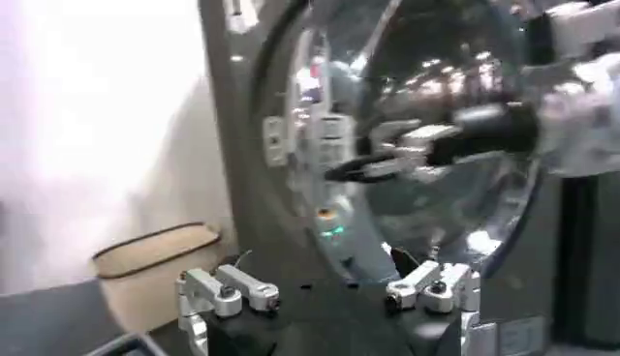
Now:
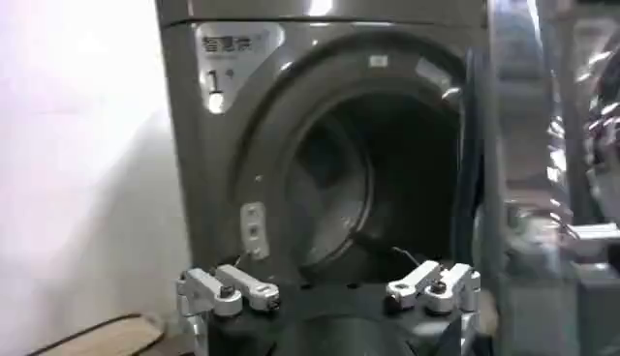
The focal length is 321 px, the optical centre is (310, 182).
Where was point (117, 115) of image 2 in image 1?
[179, 47]
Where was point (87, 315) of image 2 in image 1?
[166, 221]
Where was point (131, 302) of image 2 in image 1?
[198, 213]
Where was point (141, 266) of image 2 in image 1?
[205, 184]
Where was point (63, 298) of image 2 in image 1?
[147, 205]
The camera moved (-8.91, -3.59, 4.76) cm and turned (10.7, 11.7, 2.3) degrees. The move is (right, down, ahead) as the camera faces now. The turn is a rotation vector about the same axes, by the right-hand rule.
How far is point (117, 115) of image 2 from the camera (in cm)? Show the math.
In image 1: (179, 47)
Lens distortion: small
With the camera's turn undone = (179, 47) rotated by (-10.7, -11.7, -2.3) degrees = (101, 109)
Shift in x = 101 - 117 = -16 px
Pixels from centre = 101 - 310 = -209 px
Depth = (focal length * move right - pixels from centre * move ahead) / shift = (321 * (-8.91) - (-209) * 4.76) / (-16) = (-2860.11 - (-994.84)) / (-16) = -1865.27 / (-16) = 116.6 cm
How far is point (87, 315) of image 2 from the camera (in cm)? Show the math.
In image 1: (166, 221)
Lens distortion: small
With the camera's turn undone = (166, 221) rotated by (-10.7, -11.7, -2.3) degrees = (72, 302)
Shift in x = 72 - 87 = -15 px
Pixels from centre = 72 - 310 = -238 px
Depth = (focal length * move right - pixels from centre * move ahead) / shift = (321 * (-8.91) - (-238) * 4.76) / (-15) = (-2860.11 - (-1132.88)) / (-15) = -1727.23 / (-15) = 115.1 cm
